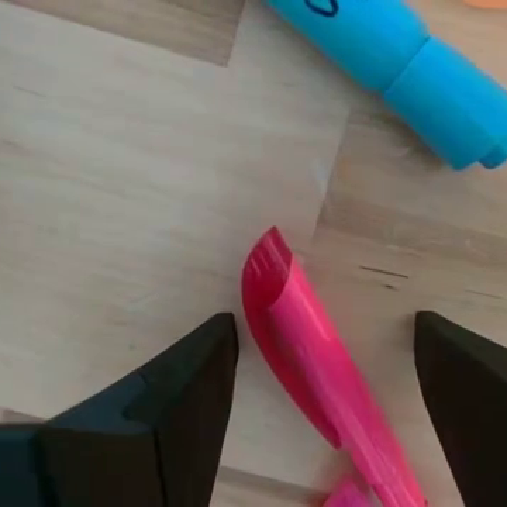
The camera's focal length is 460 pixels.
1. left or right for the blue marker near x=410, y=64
Right
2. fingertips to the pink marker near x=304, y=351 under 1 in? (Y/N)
Y
